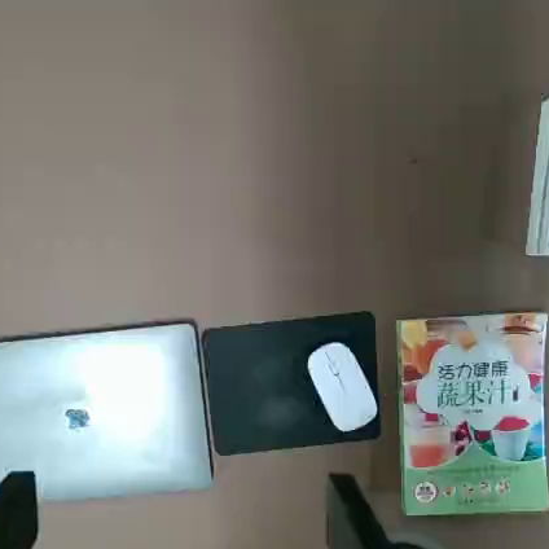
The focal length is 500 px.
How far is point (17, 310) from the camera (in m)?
0.599
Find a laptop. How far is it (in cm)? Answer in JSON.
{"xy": [93, 411], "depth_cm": 61.3}
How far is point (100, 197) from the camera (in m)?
0.576
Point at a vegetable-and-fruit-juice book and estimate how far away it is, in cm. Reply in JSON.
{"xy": [473, 436], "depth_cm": 61.1}
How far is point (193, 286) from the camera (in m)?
0.595
